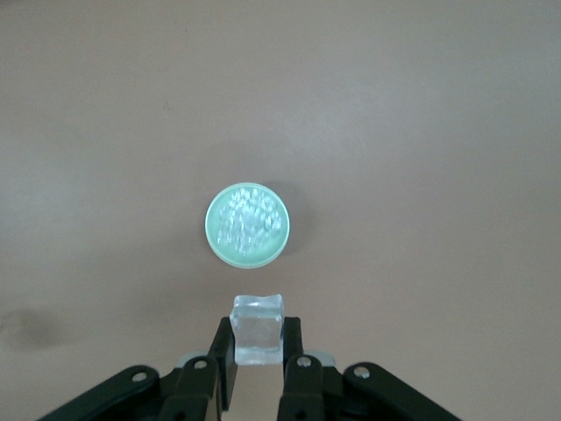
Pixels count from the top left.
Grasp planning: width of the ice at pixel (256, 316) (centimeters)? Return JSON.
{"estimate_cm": 2.1}

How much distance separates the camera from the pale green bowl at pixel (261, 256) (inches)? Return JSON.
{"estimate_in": 22.1}

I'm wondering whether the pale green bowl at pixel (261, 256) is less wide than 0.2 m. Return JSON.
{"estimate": true}

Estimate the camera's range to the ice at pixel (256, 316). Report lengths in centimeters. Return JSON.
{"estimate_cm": 14.5}

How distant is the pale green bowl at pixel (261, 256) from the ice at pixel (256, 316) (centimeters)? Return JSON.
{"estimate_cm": 42.0}

